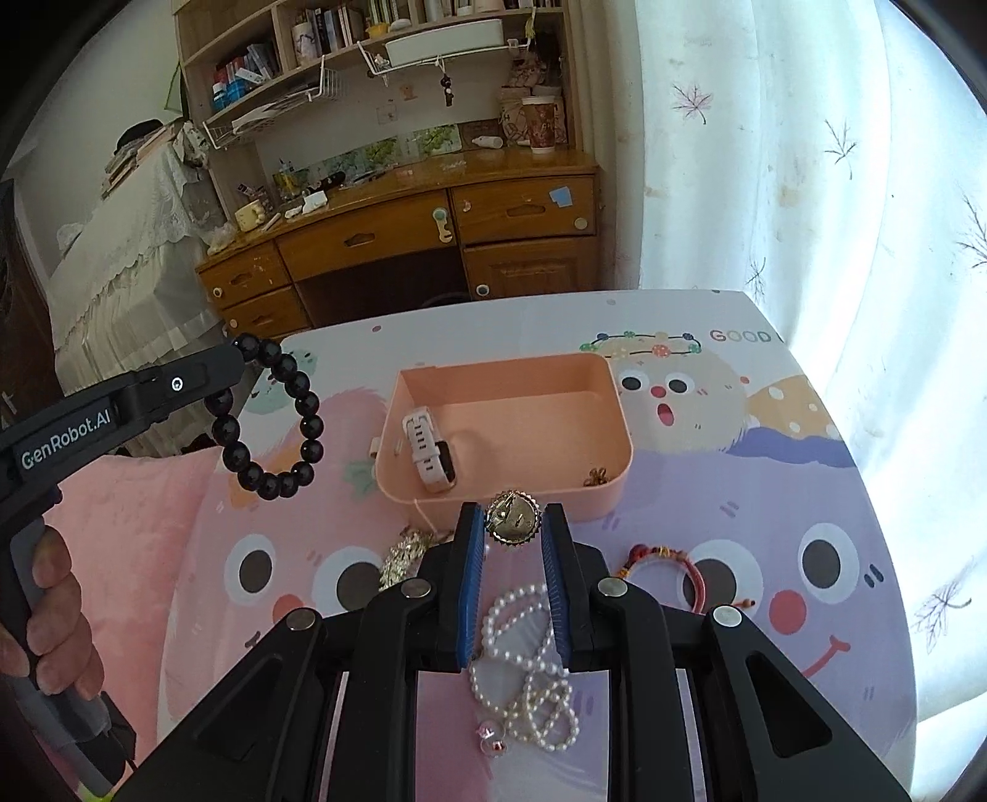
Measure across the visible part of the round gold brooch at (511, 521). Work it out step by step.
Actual size ≈ 1.9 cm
Endpoints: (504, 544), (522, 492)
Size in the image = √((522 - 504)² + (544 - 492)²) = 55 px
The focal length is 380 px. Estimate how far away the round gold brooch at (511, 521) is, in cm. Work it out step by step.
Depth = focal length · actual size / size in the image = 380 · 1.9 / 55 = 13.1 cm
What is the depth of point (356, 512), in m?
0.289
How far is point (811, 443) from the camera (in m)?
0.269
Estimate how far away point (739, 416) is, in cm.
30.0
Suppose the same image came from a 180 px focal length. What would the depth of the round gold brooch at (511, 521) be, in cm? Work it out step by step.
Depth = focal length · actual size / size in the image = 180 · 1.9 / 55 = 6.2 cm
